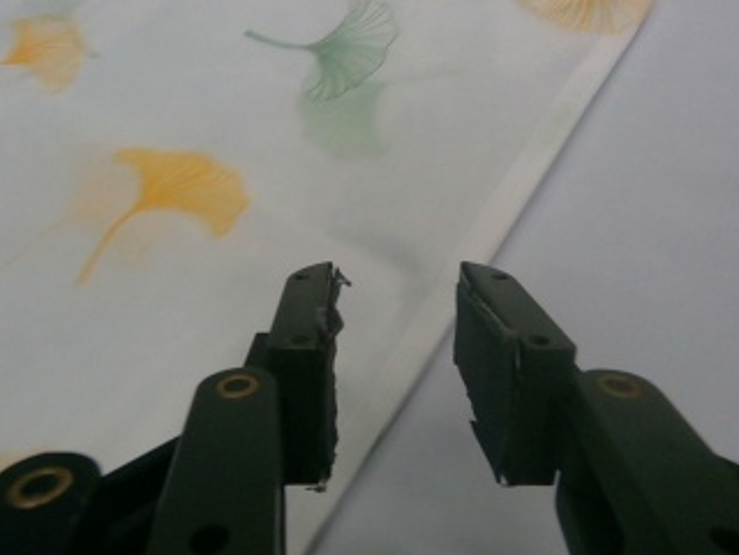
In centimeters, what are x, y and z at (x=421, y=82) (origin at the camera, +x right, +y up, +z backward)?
(2.2, 8.4, -21.7)

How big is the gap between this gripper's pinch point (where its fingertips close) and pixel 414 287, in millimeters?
64

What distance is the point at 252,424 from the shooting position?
65mm

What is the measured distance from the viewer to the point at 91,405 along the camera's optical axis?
16.4cm

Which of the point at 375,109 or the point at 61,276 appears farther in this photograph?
the point at 375,109

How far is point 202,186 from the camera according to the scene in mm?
200

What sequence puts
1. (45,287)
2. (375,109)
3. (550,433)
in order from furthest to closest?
(375,109), (45,287), (550,433)

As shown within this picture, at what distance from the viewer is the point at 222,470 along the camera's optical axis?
0.188 feet

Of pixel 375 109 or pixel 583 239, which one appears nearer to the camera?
pixel 583 239

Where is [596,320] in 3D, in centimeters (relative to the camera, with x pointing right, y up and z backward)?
(7.3, -1.4, -16.3)

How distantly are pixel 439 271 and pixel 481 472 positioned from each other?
0.067 m

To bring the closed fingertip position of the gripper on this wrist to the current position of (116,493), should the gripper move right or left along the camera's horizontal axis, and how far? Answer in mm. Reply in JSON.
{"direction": "left", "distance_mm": 38}

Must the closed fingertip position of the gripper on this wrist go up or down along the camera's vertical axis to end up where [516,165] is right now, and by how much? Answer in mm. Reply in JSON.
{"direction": "up", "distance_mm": 50}

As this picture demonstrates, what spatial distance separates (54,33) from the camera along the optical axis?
0.799 ft

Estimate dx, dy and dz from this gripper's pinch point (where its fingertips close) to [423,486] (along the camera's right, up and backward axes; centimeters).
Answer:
(1.0, -5.4, -3.4)

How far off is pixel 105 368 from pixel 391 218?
0.115m

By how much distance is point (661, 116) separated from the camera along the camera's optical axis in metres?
0.199

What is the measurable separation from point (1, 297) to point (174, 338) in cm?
7.2

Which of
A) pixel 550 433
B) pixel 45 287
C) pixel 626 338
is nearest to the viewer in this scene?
pixel 550 433

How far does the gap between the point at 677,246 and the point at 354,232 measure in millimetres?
112

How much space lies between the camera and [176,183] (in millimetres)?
202

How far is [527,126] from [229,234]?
126 mm

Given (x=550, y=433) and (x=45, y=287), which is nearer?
(x=550, y=433)

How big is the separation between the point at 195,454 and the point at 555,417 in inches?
2.09

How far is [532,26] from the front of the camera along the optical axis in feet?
0.747

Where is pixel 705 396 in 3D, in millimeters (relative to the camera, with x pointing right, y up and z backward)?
(100, -35, -151)

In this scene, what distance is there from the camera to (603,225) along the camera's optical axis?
0.179 m
